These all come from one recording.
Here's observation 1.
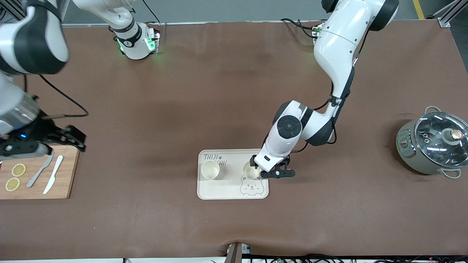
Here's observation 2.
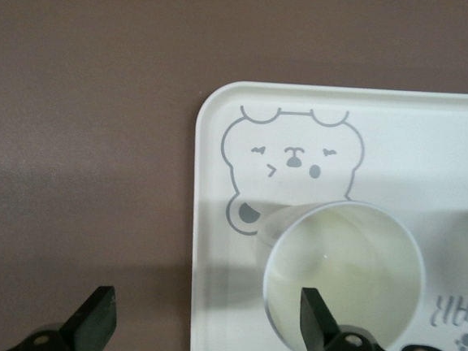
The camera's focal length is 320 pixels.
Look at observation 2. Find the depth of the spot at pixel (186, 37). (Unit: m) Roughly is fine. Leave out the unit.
0.22
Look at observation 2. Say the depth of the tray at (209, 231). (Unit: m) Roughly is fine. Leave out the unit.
0.22
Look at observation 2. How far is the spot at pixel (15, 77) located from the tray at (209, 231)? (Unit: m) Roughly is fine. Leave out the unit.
0.17
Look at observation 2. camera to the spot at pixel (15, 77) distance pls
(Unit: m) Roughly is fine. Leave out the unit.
0.21
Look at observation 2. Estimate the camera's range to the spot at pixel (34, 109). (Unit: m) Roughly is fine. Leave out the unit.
0.21
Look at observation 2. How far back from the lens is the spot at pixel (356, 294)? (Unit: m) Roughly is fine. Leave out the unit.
0.20
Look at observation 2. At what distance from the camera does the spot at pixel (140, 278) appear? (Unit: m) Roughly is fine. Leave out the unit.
0.21
